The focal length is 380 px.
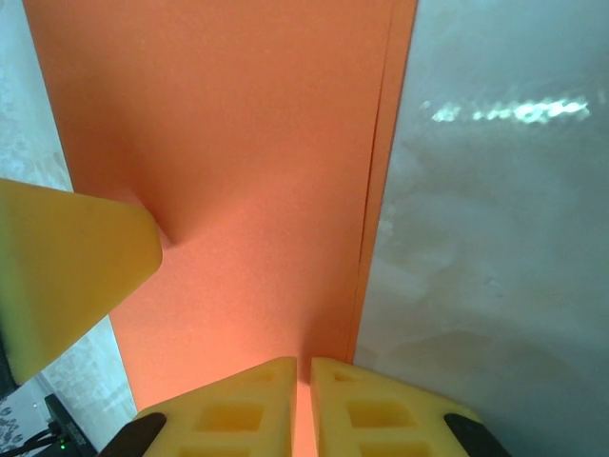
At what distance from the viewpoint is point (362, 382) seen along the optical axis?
7.5cm

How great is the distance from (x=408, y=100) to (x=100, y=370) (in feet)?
0.878

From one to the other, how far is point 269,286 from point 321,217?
0.086 ft

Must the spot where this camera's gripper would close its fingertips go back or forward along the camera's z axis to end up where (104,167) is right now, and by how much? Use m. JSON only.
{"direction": "forward", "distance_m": 0.036}

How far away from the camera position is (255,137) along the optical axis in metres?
0.079

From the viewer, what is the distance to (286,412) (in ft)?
0.215

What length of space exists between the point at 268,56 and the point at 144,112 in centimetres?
5.0

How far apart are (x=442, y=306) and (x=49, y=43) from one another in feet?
0.498

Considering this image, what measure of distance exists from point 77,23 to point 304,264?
4.09 inches

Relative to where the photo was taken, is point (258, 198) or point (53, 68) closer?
point (258, 198)

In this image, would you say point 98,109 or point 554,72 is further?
point 98,109

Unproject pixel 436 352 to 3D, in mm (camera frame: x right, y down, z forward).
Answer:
(24, 22, 69)

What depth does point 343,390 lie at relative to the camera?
7.1 cm

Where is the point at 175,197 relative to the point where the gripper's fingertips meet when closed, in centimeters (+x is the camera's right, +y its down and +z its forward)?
(-3.7, -4.5, 1.2)

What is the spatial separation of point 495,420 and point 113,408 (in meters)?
0.266

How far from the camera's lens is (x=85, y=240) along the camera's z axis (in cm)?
7.6

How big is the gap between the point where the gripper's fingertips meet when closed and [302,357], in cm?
0.4

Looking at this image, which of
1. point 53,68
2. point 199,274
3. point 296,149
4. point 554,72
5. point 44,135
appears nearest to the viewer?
point 554,72

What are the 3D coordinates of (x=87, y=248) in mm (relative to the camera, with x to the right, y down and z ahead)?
(-45, 3, 76)

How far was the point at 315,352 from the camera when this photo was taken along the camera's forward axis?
9.0 cm

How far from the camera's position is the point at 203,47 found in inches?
3.20

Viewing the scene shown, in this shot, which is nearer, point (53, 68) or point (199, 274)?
point (199, 274)

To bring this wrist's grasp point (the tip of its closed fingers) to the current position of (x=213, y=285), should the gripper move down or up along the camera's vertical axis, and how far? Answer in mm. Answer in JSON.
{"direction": "up", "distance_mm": 20}

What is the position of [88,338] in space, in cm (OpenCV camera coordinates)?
(-14.0, 6.9, 24.0)

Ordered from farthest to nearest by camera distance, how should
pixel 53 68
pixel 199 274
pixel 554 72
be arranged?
pixel 53 68, pixel 199 274, pixel 554 72

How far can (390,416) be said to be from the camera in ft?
0.232

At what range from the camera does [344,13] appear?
2.32 inches
